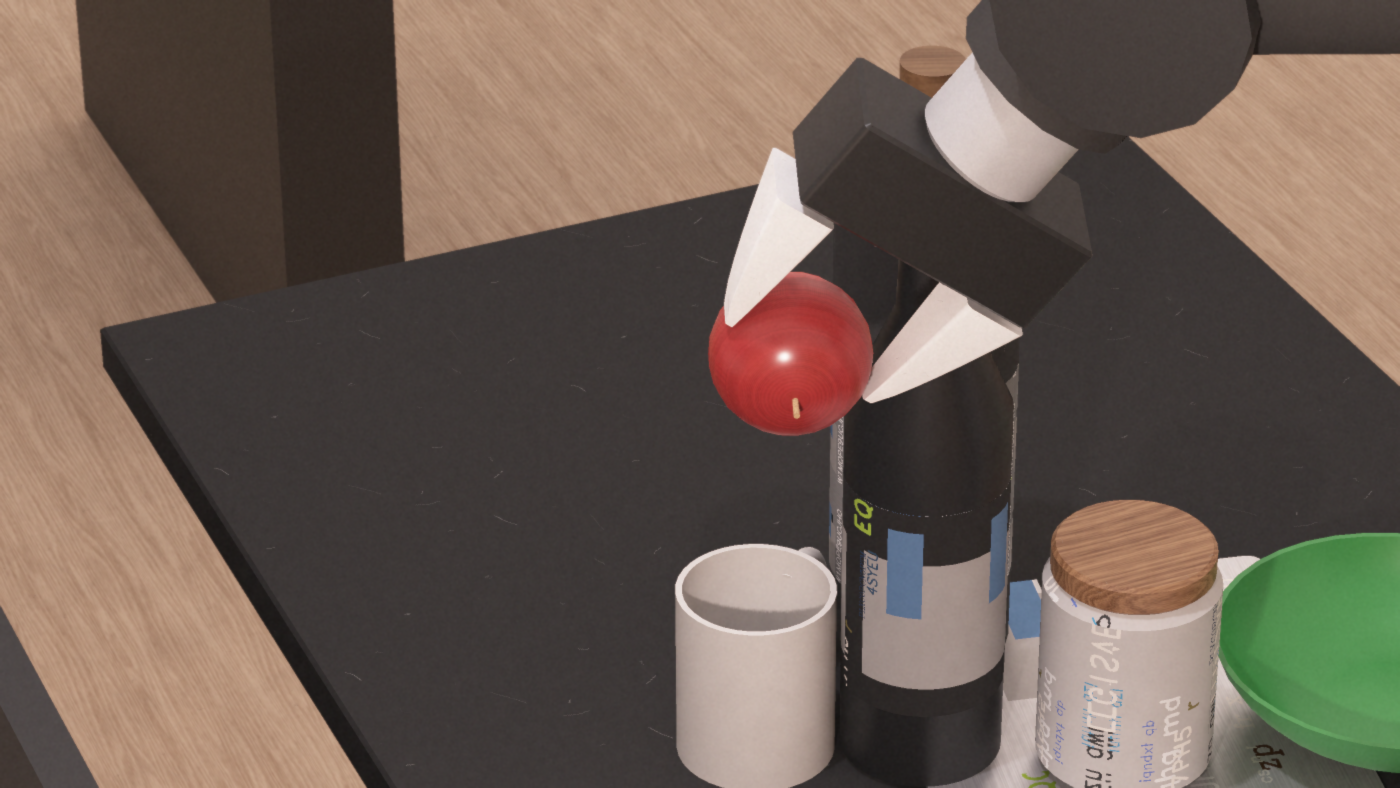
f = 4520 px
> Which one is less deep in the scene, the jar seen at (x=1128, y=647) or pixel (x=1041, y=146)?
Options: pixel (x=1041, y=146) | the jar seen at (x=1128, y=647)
pixel (x=1041, y=146)
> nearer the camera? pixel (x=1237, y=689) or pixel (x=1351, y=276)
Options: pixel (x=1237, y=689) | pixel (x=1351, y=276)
pixel (x=1237, y=689)
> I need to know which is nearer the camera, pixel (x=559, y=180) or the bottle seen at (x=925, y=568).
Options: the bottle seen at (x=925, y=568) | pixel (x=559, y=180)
the bottle seen at (x=925, y=568)
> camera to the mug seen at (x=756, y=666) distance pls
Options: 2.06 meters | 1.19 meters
2.06 meters
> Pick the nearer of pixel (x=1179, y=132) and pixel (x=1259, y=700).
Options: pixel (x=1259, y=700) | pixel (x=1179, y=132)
pixel (x=1259, y=700)
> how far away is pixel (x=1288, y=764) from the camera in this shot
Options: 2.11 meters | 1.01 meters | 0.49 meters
2.11 meters
